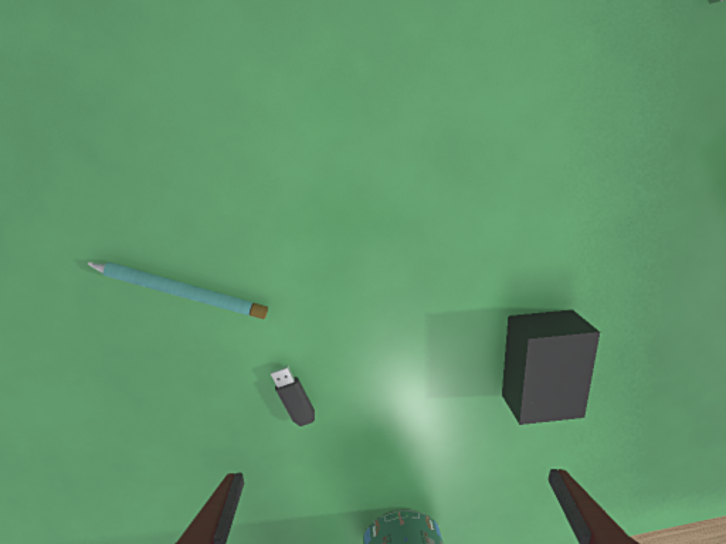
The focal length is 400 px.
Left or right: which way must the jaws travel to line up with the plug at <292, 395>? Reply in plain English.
Measured against the claw, the plug at <292, 395> lies left.

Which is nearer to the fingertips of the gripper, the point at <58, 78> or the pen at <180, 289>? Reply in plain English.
For the point at <58, 78> versus the pen at <180, 289>, the item nearer the tool tip is the pen at <180, 289>.

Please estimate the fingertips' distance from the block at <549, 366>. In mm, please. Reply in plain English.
The distance from the fingertips to the block at <549, 366> is 162 mm.

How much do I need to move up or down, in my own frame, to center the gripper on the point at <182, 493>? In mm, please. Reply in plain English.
According to the wrist camera, the point at <182, 493> sits relative to the claw's center line at 165 mm down.

